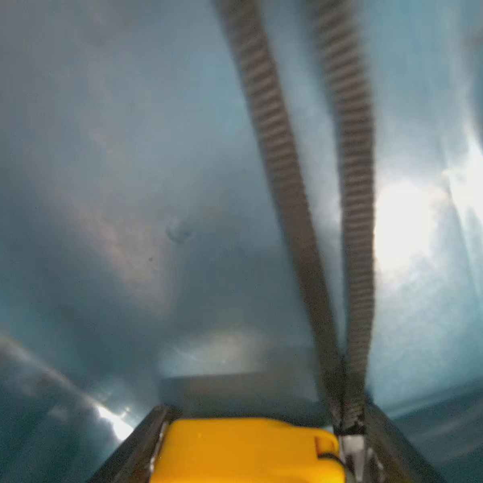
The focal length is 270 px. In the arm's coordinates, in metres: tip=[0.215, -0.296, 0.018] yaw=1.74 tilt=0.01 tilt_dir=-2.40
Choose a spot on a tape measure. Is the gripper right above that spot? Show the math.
Tape measure: pixel (247, 451)
Where the gripper would land: (245, 407)
Error right in the image: about 0.000 m
Error up in the image: about 0.007 m, ignoring height (the point only appears below the landing spot because of the viewpoint)
Image right, in the arm's axes = (cos(yaw), sin(yaw)) = (cos(1.74), sin(1.74)) = (-0.168, 0.986)
Image up, in the arm's axes = (-sin(yaw), cos(yaw)) = (-0.986, -0.168)
Move = error right * image right + error up * image up = 0.000 * (-0.168, 0.986) + 0.007 * (-0.986, -0.168) = (-0.007, -0.001) m
New position = tip + move = (0.215, -0.296) + (-0.007, -0.001) = (0.208, -0.297) m
Length of the move = sqrt((-0.007)^2 + (-0.001)^2) = 0.007 m
Lined up (within 0.02 m)? 0.007 < 0.02, so yes
